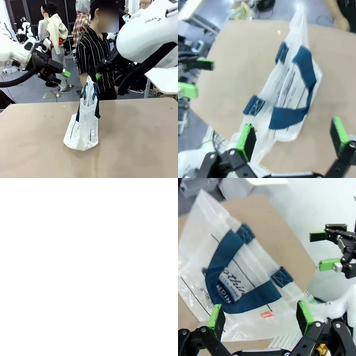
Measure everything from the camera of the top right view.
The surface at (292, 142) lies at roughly 428 mm from the camera.
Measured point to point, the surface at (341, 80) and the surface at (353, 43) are 163 mm apart.
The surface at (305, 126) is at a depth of 422 mm.
